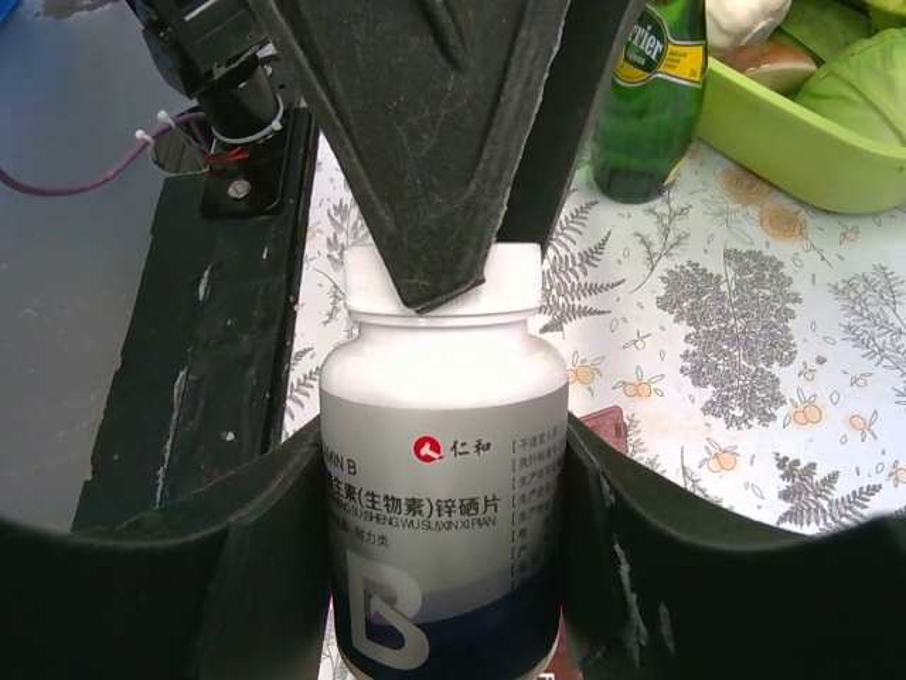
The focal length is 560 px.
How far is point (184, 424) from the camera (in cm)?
37.1
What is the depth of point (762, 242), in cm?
38.0
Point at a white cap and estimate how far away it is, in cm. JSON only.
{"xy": [511, 289], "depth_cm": 9.7}
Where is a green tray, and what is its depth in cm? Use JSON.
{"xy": [838, 170], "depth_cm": 33.6}
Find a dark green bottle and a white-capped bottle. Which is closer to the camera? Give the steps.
Dark green bottle: at (646, 123), depth ≈ 34.7 cm
White-capped bottle: at (445, 400), depth ≈ 9.2 cm
Compare the depths: 9.2 < 34.7
Closer to the camera: white-capped bottle
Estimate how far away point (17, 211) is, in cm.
49.0
